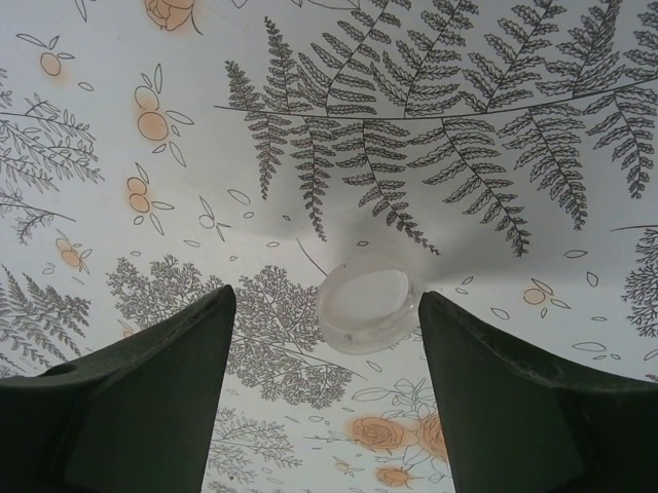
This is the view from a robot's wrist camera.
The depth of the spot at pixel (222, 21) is 12.6 centimeters.
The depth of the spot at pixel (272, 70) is 13.0 centimeters.
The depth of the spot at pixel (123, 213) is 17.8 centimeters.
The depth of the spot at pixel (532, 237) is 13.8 centimeters.
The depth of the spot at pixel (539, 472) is 6.8 centimeters.
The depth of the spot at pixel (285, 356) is 20.0 centimeters.
